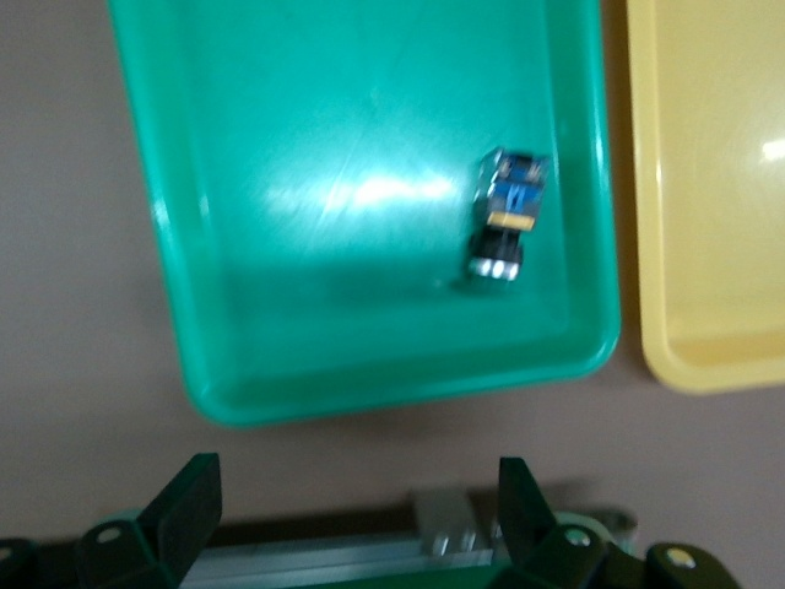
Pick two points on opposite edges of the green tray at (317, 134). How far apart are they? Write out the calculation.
Actual size: about 25.0 cm
Edge pixels: (152, 214), (609, 184)
Size in the image = sqrt((609 - 152)^2 + (214 - 184)^2) = 458 px
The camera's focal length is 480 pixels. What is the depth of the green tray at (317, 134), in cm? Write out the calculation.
Distance from the camera = focal length * actual size / size in the image = 480 * 25.0 / 458 = 26.2 cm
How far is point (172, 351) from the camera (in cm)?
28.9
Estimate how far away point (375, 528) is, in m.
0.309
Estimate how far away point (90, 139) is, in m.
0.270
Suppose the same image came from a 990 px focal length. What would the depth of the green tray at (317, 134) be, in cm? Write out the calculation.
Distance from the camera = focal length * actual size / size in the image = 990 * 25.0 / 458 = 54.0 cm
